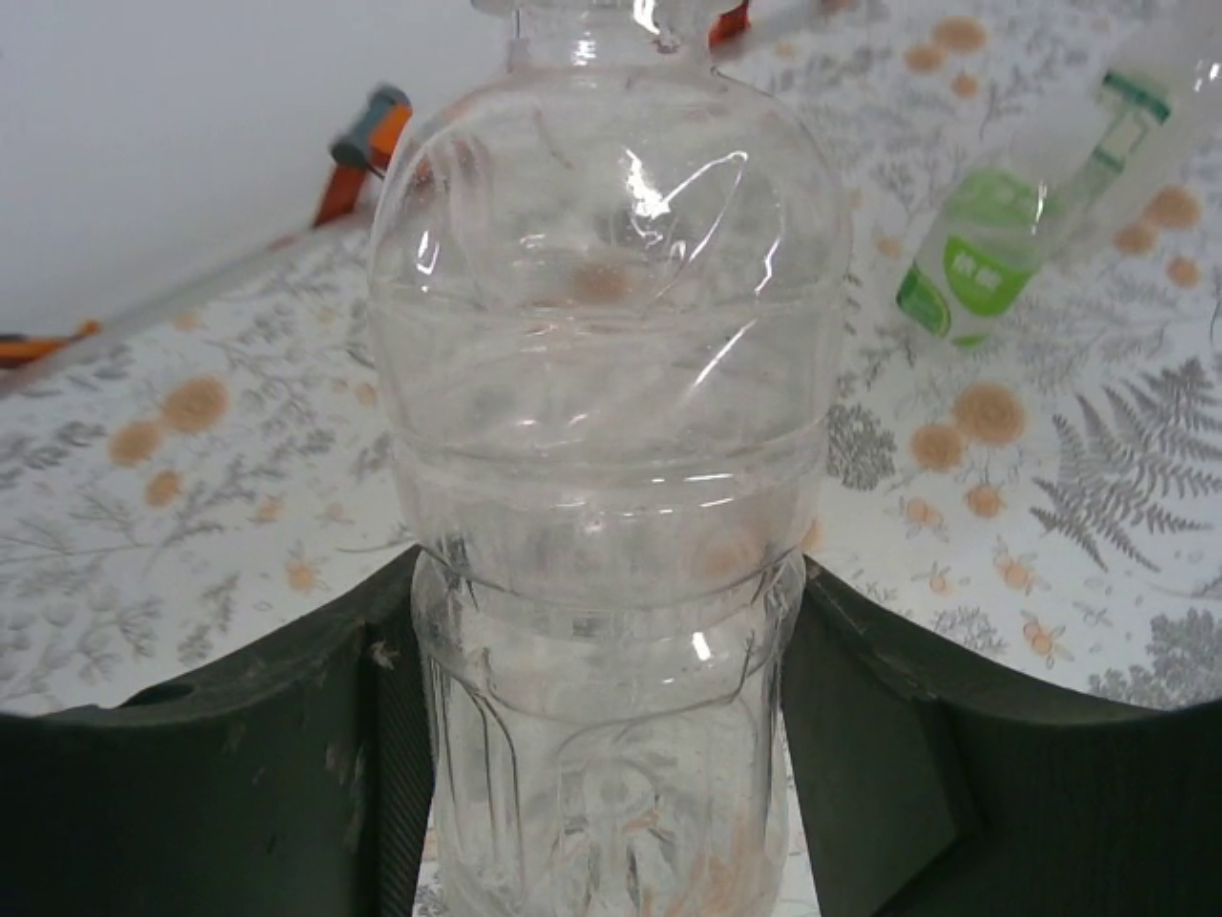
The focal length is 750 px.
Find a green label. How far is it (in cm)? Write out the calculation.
Pixel: (982, 281)
Edges: (944, 265), (1015, 298)
Span in pixels = sqrt((1015 - 944)^2 + (298 - 265)^2) = 78 px
Real span ≈ 4.0 cm
Depth = focal length * real span / span in pixels = 750 * 4.0 / 78 = 38.5 cm
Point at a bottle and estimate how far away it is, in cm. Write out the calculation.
Pixel: (1016, 205)
Edges: (920, 326), (1097, 105)
Span in pixels = sqrt((1097 - 920)^2 + (326 - 105)^2) = 283 px
Real span ≈ 13.7 cm
Depth = focal length * real span / span in pixels = 750 * 13.7 / 283 = 36.3 cm
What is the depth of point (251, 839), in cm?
6.8
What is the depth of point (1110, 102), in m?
0.399
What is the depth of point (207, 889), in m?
0.066
